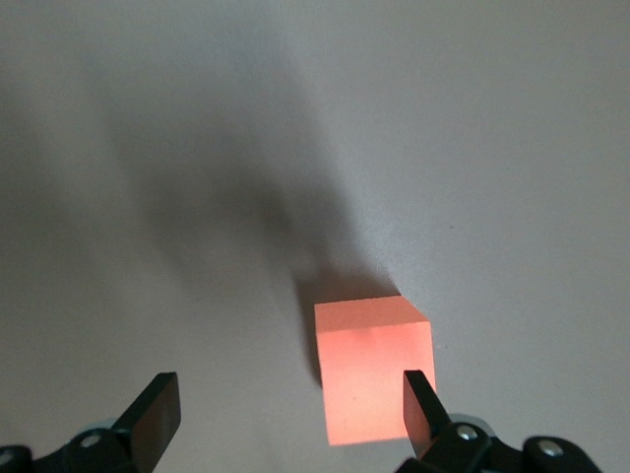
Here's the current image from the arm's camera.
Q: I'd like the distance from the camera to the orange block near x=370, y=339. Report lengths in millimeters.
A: About 197 mm.
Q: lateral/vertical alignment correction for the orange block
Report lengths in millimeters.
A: 39 mm to the right; 4 mm up.
